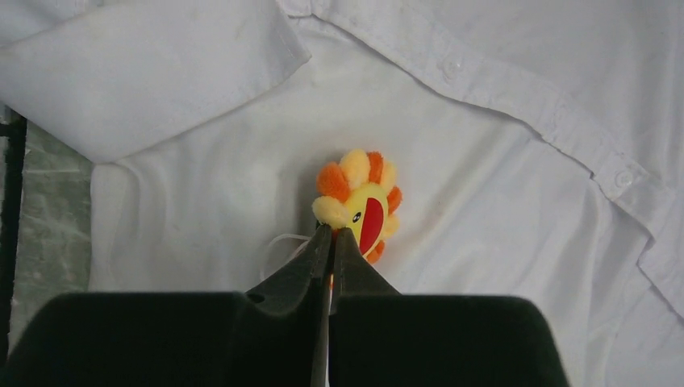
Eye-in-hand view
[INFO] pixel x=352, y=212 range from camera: 14.5 centimeters
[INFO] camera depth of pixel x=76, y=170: 14.1 centimeters
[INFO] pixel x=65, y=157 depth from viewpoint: 13.9 centimeters
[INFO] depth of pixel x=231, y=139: 14.7 centimeters
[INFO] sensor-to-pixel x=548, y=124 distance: 20.0 centimeters
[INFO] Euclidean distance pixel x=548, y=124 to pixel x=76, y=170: 23.6 centimeters
